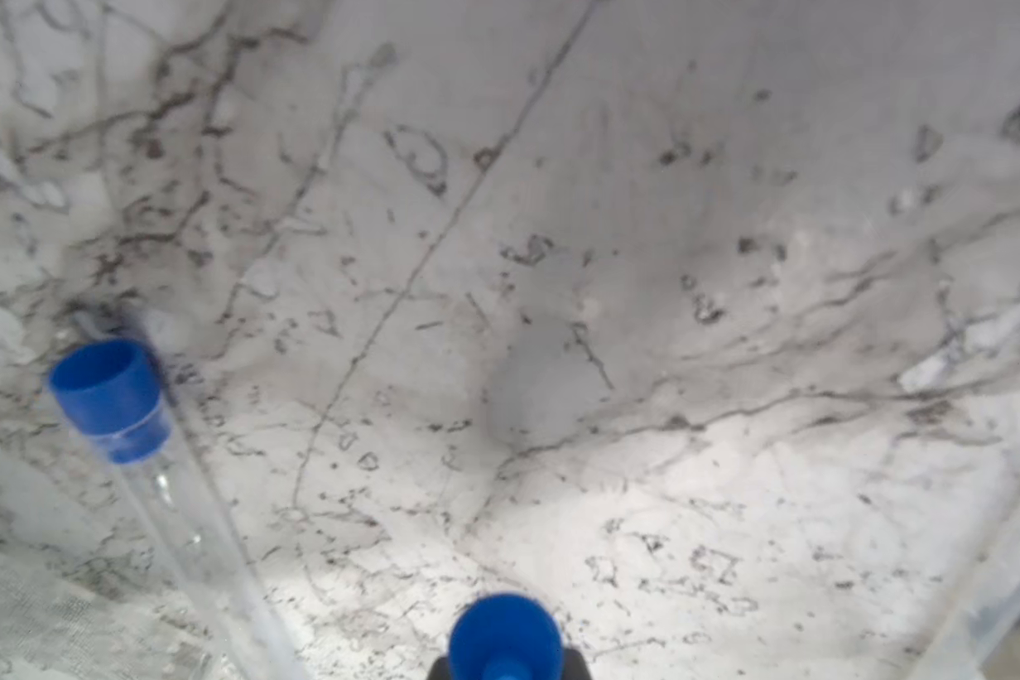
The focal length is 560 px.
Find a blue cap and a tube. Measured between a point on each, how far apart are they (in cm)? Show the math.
Blue cap: pixel (505, 648), depth ≈ 7.8 cm
Tube: pixel (102, 382), depth ≈ 9.7 cm
Offset across the image ≈ 7.8 cm
Depth offset = 9.7 − 7.8 = 1.9 cm
Straight-line distance = √(offset across the image² + depth offset²) = √(7.8² + 1.9²) = 8.0 cm
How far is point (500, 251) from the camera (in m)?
0.081
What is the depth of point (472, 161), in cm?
7.4
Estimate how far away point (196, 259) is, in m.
0.092
